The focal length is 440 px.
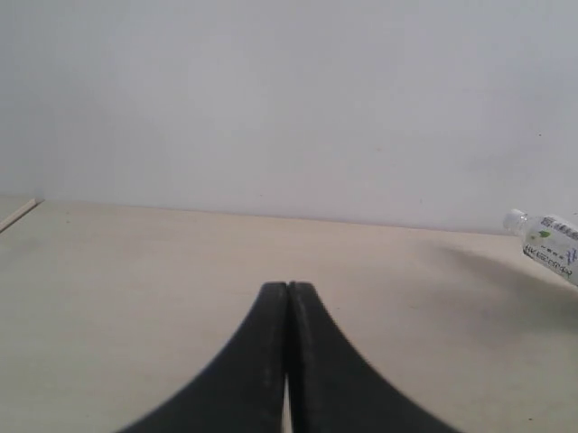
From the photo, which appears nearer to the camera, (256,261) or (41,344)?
(41,344)

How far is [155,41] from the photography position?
0.599 meters

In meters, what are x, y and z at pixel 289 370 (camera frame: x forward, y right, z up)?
(0.101, 0.000, -0.039)

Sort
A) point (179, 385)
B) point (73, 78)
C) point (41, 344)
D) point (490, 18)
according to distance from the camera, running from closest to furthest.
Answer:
point (179, 385)
point (41, 344)
point (490, 18)
point (73, 78)

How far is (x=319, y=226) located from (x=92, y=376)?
396mm

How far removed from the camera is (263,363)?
77 millimetres

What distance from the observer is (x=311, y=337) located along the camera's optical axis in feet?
0.286

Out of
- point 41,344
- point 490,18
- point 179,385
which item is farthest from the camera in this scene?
point 490,18

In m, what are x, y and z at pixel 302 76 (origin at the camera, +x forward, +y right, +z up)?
(0.616, 0.020, 0.167)

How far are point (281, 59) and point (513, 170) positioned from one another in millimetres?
386

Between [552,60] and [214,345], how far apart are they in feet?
1.832

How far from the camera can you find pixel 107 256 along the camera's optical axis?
0.578 metres

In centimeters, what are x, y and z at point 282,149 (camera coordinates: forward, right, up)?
(67.0, -0.8, 7.1)

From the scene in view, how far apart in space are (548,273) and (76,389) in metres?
0.589

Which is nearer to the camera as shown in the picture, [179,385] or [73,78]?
[179,385]

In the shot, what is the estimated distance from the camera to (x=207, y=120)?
65.1cm

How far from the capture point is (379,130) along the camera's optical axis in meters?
0.652

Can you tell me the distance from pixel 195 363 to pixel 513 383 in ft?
0.976

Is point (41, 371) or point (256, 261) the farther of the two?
point (256, 261)

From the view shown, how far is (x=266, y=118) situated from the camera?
0.647m

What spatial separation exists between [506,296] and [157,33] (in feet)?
1.838

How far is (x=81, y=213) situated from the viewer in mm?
690

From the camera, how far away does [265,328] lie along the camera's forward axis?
9.0 centimetres
